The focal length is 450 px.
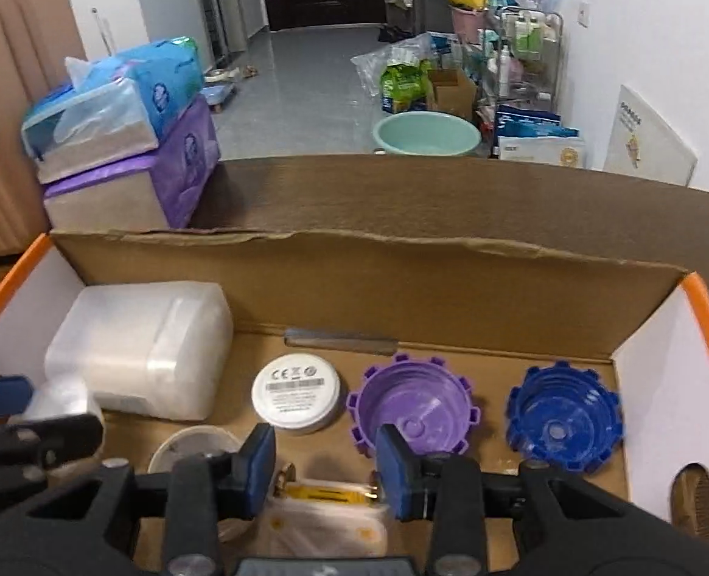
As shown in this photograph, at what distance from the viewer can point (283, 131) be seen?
2199 millimetres

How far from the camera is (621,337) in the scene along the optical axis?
19.0 centimetres

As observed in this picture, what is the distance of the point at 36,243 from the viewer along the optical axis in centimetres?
19.9

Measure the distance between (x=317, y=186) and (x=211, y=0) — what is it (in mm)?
3466

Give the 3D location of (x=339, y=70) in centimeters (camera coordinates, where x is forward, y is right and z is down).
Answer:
(284.4, -8.2, -148.7)

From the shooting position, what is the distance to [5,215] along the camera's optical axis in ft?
0.871

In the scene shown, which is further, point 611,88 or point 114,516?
point 611,88

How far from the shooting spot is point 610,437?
0.161 meters

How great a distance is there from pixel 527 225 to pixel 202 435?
0.244m

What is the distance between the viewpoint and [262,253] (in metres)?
0.194

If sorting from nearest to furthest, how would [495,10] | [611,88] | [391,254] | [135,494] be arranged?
[135,494] → [391,254] → [611,88] → [495,10]

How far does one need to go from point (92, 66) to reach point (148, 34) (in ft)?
7.863

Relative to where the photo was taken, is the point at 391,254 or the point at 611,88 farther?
the point at 611,88

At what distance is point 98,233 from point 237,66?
344.1cm

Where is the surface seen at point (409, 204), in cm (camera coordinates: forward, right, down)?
(31.8, 3.9, -6.0)

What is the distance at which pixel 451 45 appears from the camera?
219.8 centimetres

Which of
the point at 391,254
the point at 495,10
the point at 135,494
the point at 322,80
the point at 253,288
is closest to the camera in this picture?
the point at 135,494

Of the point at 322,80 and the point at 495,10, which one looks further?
the point at 322,80

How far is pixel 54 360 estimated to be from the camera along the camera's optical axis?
18.4cm

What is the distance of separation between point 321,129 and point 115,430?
7.055 ft

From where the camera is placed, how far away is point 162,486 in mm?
82

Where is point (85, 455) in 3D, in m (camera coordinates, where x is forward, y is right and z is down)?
(0.143, -0.103, 0.063)

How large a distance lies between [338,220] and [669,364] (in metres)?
0.223
